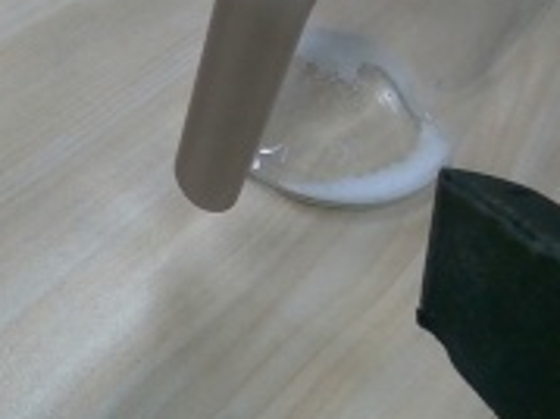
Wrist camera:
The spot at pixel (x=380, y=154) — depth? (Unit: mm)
around 192mm
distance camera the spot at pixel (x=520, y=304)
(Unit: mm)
around 86mm
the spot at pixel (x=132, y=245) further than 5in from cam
yes
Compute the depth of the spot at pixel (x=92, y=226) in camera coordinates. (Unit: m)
around 0.173m
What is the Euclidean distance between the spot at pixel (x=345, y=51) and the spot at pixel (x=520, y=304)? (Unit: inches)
around 3.5in
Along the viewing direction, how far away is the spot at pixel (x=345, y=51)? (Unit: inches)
around 6.4in
